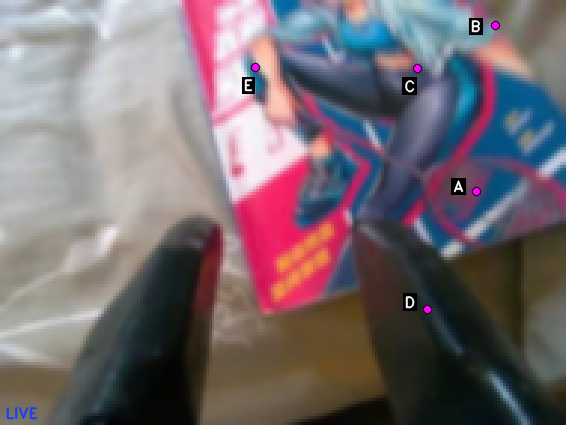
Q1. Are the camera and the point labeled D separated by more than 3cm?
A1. Yes

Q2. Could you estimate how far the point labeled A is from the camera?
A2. 14.7cm

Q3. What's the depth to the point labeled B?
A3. 16.9cm

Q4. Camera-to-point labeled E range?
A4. 19.3cm

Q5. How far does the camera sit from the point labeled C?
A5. 17.3cm

